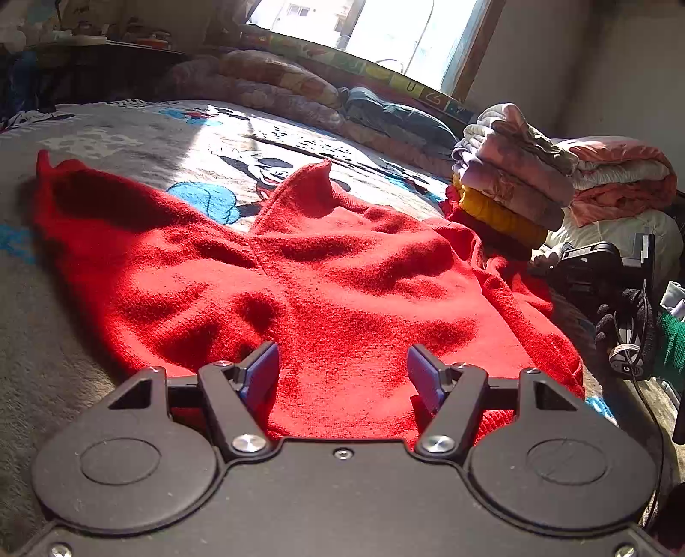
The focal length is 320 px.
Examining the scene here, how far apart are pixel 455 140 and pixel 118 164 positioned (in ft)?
4.47

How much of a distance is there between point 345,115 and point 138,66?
3.658 ft

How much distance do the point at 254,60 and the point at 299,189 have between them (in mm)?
1263

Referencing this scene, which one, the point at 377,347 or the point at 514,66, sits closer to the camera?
the point at 377,347

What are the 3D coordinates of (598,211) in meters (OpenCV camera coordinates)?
(0.849, -0.215, 0.800)

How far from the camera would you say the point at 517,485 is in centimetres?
4.5

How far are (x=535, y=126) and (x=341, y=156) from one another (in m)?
1.68

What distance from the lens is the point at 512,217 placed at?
0.53 meters

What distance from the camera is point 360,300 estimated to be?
21.6cm

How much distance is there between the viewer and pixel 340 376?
0.16 meters

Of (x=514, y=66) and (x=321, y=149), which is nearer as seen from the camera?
(x=321, y=149)

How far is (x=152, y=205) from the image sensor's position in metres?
0.21

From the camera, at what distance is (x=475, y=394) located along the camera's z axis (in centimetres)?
8.2

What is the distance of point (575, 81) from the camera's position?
1458 mm

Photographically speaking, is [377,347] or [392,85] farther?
[392,85]

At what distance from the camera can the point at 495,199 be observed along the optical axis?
1.686 ft

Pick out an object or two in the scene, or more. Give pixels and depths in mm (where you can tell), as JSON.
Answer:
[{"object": "red sweater", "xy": [325, 274], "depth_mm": 234}, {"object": "bright window", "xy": [385, 30]}, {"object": "blanket", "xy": [128, 128], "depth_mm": 432}]

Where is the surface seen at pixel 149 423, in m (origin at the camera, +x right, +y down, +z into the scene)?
(-0.048, 0.036, 0.061)
